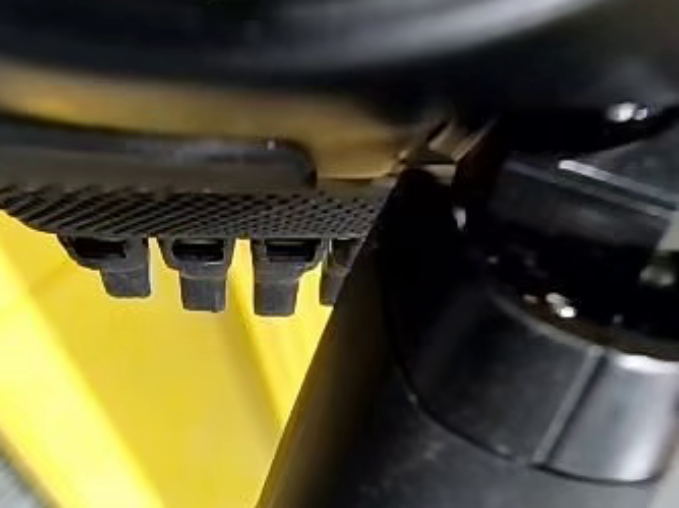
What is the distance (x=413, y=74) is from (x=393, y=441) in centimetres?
3.6

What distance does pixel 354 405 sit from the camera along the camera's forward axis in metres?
0.067

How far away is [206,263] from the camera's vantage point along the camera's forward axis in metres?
0.153

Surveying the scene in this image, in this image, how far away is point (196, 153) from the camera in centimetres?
6.4

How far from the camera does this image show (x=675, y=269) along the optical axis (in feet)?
0.234

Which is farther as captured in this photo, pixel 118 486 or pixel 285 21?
pixel 118 486

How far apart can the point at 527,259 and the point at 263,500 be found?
4.7 cm

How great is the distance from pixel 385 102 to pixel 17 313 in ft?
1.815

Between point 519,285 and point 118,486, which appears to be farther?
point 118,486

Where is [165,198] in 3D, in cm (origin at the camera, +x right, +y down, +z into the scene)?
(-2.5, -0.8, 8.7)

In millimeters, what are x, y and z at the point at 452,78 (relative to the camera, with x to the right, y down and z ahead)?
(9, -14, 55)

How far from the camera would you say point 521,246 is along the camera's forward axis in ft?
0.211

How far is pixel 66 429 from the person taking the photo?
57.8cm

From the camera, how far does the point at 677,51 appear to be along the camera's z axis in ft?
0.174

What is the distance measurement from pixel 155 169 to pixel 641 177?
0.048 meters

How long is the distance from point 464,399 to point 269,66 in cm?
3.6

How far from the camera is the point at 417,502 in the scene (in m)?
0.065

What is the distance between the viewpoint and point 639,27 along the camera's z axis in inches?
2.00

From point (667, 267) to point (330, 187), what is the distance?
0.126ft

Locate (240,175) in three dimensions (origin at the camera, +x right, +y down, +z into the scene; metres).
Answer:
(-0.011, -0.008, 0.067)

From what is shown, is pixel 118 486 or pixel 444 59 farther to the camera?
pixel 118 486
